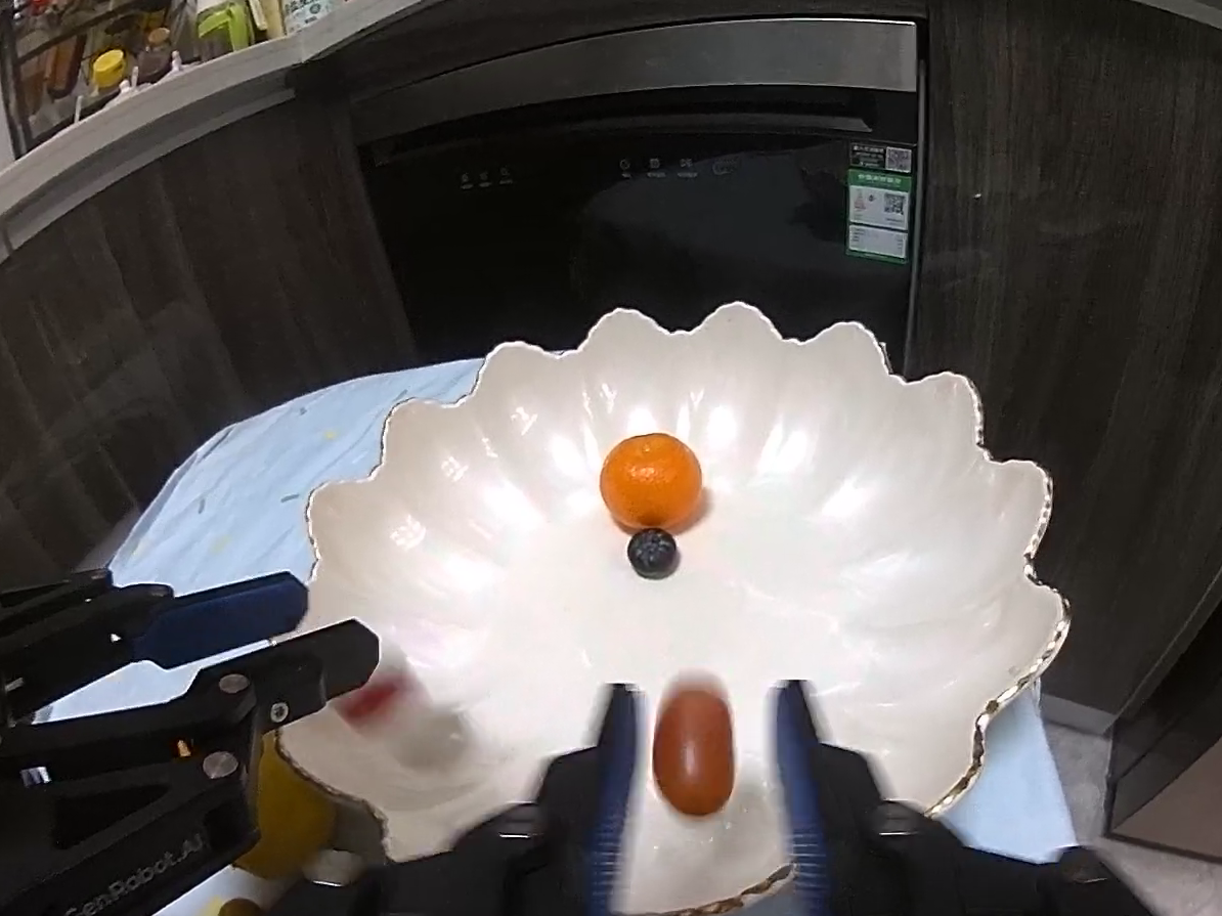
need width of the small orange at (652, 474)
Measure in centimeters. 5
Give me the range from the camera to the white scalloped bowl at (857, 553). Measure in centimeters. 26
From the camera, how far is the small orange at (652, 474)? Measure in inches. 11
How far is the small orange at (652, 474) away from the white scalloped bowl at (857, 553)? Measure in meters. 0.09
